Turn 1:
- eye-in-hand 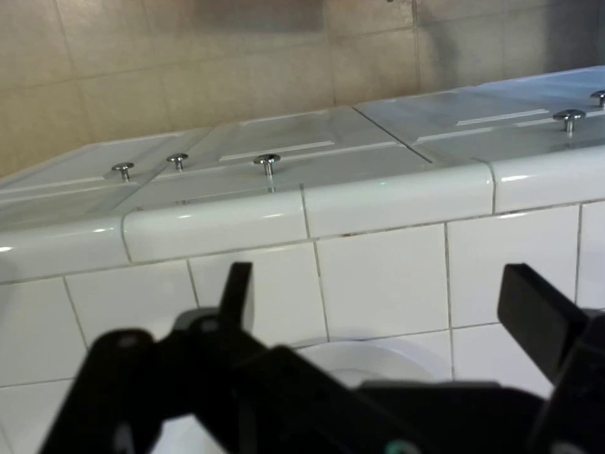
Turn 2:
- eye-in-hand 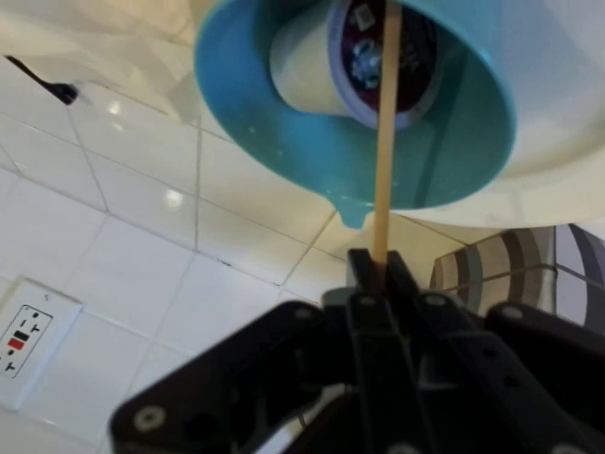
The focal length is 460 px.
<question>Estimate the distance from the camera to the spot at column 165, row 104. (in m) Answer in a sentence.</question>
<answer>The estimated depth of the spot at column 165, row 104 from the camera is 0.233 m.</answer>
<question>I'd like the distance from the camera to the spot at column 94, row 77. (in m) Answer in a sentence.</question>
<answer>The camera sees the spot at column 94, row 77 at a depth of 0.285 m.</answer>
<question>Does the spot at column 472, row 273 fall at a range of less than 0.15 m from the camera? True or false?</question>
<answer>false</answer>
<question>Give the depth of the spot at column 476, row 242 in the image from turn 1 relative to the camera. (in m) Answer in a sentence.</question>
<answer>Along the camera's viewing axis, the spot at column 476, row 242 in the image from turn 1 is 0.392 m out.</answer>
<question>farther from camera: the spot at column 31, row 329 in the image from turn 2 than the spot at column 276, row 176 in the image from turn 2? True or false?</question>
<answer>true</answer>
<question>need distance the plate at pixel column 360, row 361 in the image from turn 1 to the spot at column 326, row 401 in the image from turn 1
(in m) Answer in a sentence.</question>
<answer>The direct distance between the plate at pixel column 360, row 361 in the image from turn 1 and the spot at column 326, row 401 in the image from turn 1 works out to 0.345 m.</answer>
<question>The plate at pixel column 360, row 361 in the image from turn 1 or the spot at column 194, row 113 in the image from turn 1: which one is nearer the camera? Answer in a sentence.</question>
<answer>Of the plate at pixel column 360, row 361 in the image from turn 1 and the spot at column 194, row 113 in the image from turn 1, the lower depth value goes to the plate at pixel column 360, row 361 in the image from turn 1.</answer>
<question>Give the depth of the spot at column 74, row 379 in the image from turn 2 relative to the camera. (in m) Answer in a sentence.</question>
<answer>The distance from the camera to the spot at column 74, row 379 in the image from turn 2 is 0.464 m.</answer>
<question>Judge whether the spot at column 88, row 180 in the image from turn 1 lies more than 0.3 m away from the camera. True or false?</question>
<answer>true</answer>
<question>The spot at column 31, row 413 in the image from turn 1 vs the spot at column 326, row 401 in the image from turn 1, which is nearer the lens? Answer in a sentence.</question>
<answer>Weighing the spot at column 31, row 413 in the image from turn 1 against the spot at column 326, row 401 in the image from turn 1 for camera distance, the nearer is the spot at column 326, row 401 in the image from turn 1.</answer>
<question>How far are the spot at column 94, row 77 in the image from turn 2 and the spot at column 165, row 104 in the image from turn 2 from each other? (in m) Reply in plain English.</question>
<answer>Straight-line distance, the spot at column 94, row 77 in the image from turn 2 to the spot at column 165, row 104 in the image from turn 2: 0.085 m.</answer>
